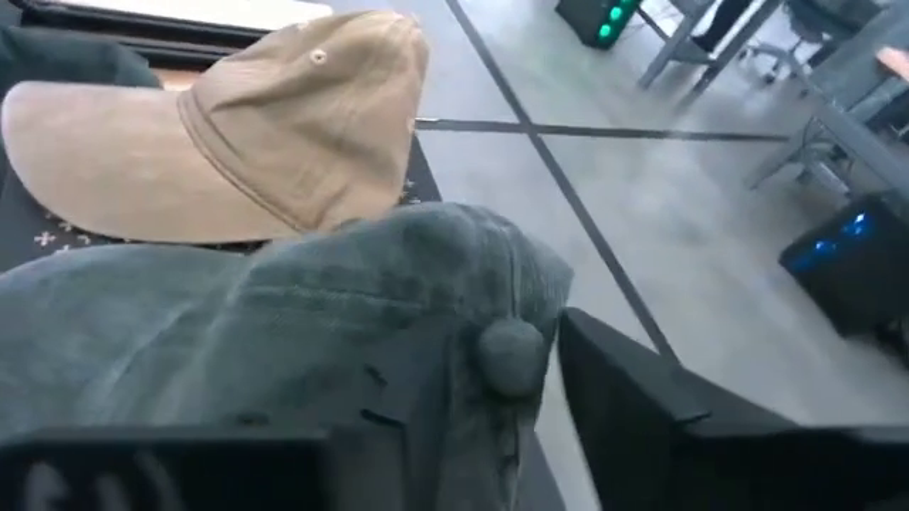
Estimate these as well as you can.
Q1. Which direction, right or left, would you tug the tan hat at pixel 260,156 to get it nearer the middle of the image?
A1. right

Q2. Should I tell a person facing the camera to turn to their left from the brim at pixel 111,168 to find the tan hat at pixel 260,156?
A2. yes

Q3. In a right-to-left scan of the image, is the brim at pixel 111,168 met before or after the midpoint?
A3. after

